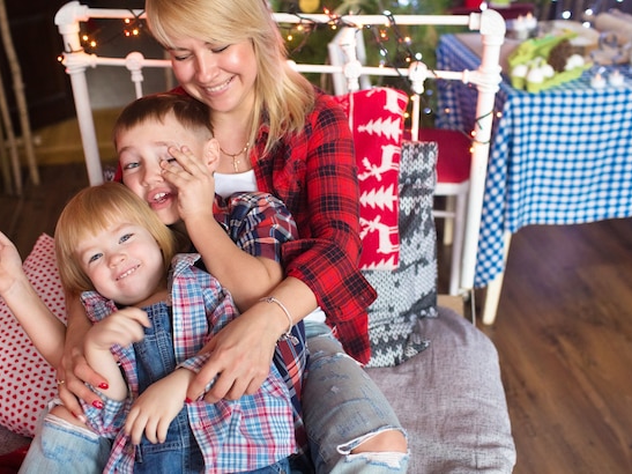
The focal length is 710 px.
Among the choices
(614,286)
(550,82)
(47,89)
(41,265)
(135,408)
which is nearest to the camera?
(135,408)

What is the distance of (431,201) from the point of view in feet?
5.77

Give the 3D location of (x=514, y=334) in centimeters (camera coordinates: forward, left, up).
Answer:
(240, -67, -33)

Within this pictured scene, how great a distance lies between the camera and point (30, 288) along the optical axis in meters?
1.32

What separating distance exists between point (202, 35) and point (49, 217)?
7.03 ft

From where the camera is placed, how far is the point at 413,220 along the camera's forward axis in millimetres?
1737

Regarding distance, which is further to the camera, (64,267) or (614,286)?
(614,286)

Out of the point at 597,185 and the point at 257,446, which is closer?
the point at 257,446

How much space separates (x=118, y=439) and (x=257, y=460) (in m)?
0.23

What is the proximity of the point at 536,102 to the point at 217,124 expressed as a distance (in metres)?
1.09

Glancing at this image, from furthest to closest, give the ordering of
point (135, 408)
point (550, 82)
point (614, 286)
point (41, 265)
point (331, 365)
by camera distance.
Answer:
point (614, 286) > point (550, 82) > point (41, 265) > point (331, 365) > point (135, 408)

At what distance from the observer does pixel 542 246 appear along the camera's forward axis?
2.90 meters

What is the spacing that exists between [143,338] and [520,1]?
3.45 metres

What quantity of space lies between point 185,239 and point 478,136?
0.79 meters

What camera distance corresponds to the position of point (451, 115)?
2883 mm

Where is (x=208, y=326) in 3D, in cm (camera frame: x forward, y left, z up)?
(125, 19, -16)

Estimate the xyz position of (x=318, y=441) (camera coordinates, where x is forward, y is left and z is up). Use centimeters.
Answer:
(123, 0, -35)

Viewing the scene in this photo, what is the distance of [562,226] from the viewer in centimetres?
306

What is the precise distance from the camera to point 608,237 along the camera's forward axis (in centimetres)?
295

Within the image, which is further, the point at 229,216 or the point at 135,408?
the point at 229,216

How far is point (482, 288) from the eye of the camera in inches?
103

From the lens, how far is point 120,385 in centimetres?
119

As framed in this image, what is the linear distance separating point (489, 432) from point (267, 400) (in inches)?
20.5
